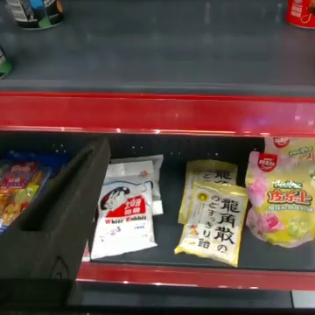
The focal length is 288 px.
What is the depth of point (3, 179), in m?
0.706
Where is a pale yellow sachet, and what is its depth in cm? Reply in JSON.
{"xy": [214, 219], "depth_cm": 63.8}
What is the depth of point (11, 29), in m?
0.424
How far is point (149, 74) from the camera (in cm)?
30.8
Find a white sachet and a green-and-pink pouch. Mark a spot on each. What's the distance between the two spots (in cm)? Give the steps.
White sachet: at (125, 219), depth ≈ 63.3 cm
Green-and-pink pouch: at (293, 197), depth ≈ 54.5 cm
Difference across the image ≈ 34.6 cm
Depth difference = 63.3 − 54.5 = 8.8 cm
Distance = √(difference across the image² + depth difference²) = √(34.6² + 8.8²) = 35.7 cm
